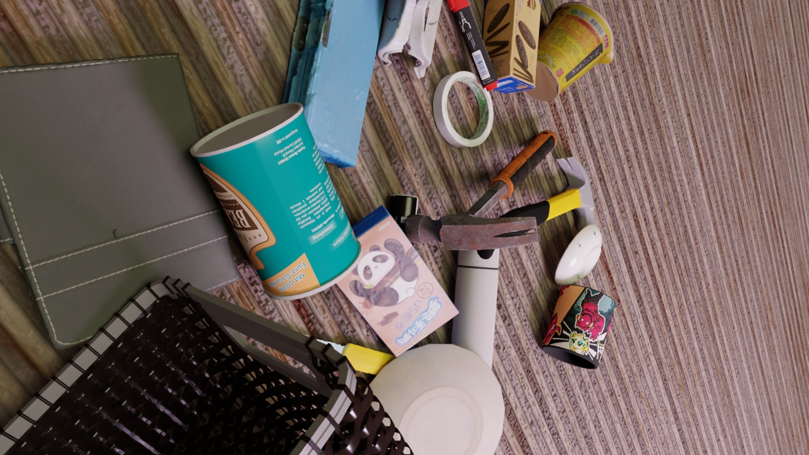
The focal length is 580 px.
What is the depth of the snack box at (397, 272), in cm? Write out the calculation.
Edge pixels: (354, 225), (431, 333)
Physical size across the view ~ 14.3 cm
Apparent size = sqrt((431 - 354)**2 + (333 - 225)**2) = 133 px
Depth = focal length * physical size / apparent size = 580 * 14.3 / 133 = 62.4 cm
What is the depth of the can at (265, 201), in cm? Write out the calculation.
Edge pixels: (241, 118), (315, 293)
Physical size across the view ~ 16.9 cm
Apparent size = sqrt((315 - 241)**2 + (293 - 118)**2) = 190 px
Depth = focal length * physical size / apparent size = 580 * 16.9 / 190 = 51.6 cm
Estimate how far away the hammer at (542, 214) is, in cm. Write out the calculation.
Edge pixels: (477, 251), (592, 213)
Physical size across the view ~ 16.4 cm
Apparent size = sqrt((592 - 477)**2 + (251 - 213)**2) = 121 px
Depth = focal length * physical size / apparent size = 580 * 16.4 / 121 = 78.6 cm
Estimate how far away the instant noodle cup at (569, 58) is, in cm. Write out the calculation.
Edge pixels: (562, 4), (562, 91)
Physical size across the view ~ 12.1 cm
Apparent size = 91 - 4 = 87 px
Depth = focal length * physical size / apparent size = 580 * 12.1 / 87 = 80.7 cm
